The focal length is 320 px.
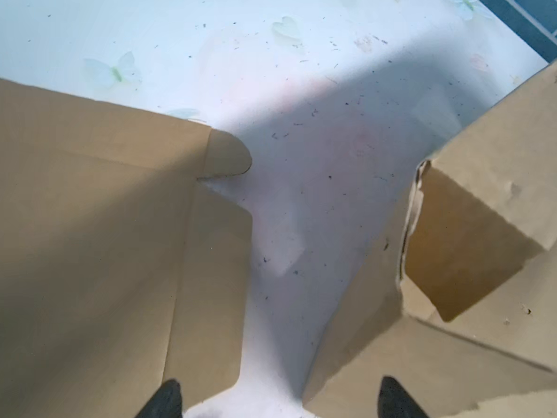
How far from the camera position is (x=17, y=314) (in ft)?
0.62

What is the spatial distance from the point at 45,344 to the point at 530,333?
0.39 meters

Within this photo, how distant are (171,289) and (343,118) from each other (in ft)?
0.76

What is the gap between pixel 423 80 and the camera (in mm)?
408

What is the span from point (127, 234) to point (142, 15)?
0.708 feet

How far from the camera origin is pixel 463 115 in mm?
402

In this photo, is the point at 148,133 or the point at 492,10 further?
the point at 492,10

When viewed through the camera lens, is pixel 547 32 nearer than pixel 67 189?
No

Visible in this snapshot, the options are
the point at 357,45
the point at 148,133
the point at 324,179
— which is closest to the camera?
the point at 148,133

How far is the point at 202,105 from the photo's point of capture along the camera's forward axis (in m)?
0.29

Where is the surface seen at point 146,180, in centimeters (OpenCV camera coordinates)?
(-10.2, -2.0, 24.3)

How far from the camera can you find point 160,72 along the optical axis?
0.952 ft

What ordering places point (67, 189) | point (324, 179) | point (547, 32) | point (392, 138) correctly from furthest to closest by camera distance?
point (547, 32), point (392, 138), point (324, 179), point (67, 189)

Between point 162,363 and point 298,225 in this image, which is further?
point 298,225

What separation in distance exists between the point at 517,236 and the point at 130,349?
21.2 centimetres

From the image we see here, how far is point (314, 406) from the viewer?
8.00 inches

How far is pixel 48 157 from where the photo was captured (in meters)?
0.23

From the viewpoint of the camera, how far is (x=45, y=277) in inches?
7.87

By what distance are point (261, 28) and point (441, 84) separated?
24.4 centimetres

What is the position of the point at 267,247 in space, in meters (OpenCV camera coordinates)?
(-0.009, 0.030, 0.253)

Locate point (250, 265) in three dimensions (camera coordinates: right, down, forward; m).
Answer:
(-0.021, 0.041, 0.243)

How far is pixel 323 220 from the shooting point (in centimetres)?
27.9

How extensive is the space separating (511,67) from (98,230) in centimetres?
59.5
